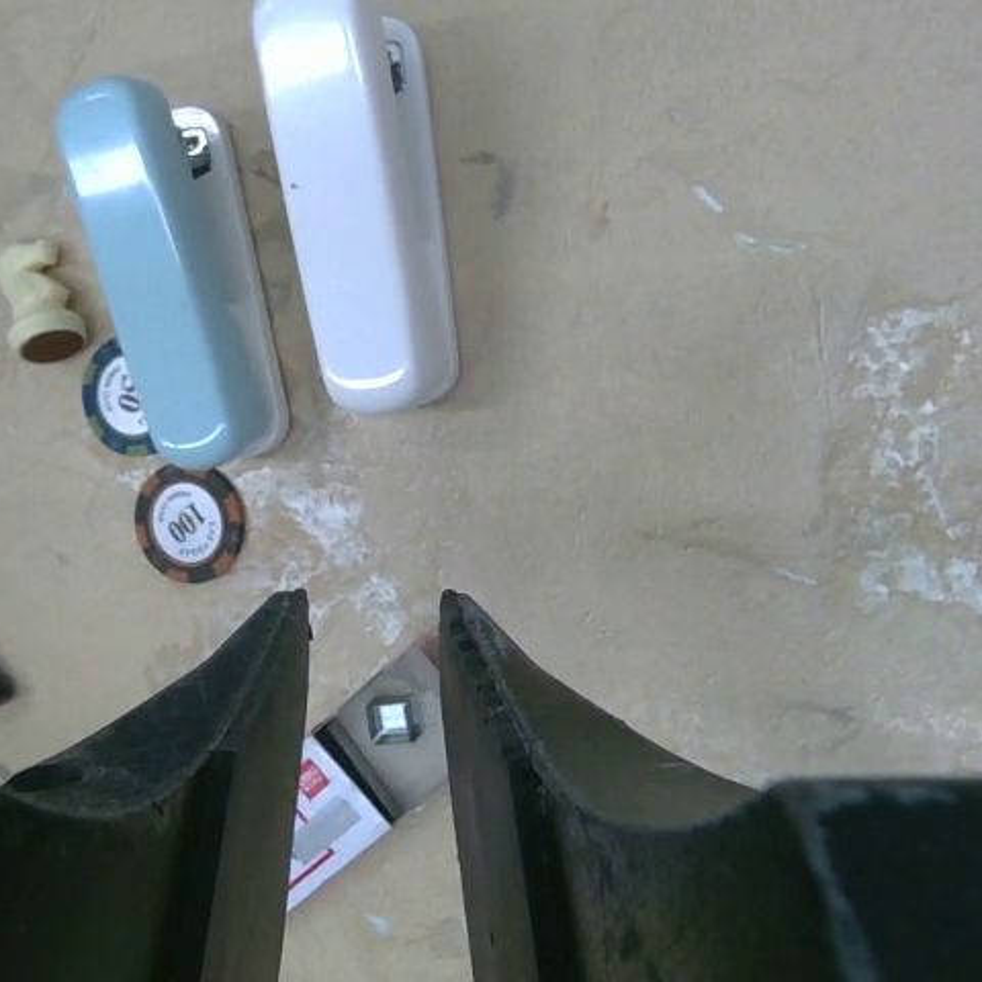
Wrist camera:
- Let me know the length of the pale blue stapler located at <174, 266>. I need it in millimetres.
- 101 millimetres.
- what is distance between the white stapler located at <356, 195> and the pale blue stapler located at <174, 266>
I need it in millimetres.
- 53 millimetres.
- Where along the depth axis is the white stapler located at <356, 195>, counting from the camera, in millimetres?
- 209 millimetres.
